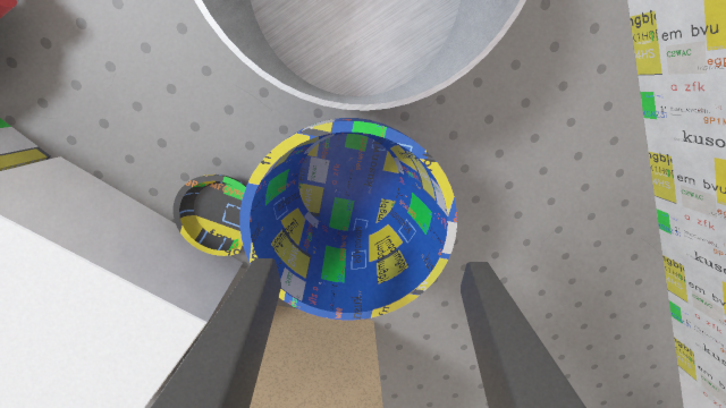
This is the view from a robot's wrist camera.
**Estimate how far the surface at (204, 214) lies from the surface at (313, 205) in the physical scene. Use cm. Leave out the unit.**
8.3

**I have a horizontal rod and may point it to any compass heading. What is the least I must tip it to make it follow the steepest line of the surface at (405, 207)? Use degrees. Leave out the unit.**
76

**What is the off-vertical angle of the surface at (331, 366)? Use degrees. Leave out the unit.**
0

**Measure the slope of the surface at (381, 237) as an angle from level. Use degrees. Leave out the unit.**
76

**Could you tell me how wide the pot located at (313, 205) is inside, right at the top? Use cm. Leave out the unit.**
9.8

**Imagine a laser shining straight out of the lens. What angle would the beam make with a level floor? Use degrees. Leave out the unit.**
70

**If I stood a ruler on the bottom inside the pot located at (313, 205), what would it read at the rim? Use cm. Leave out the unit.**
8.2

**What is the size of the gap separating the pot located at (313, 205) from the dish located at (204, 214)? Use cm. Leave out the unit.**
2.0

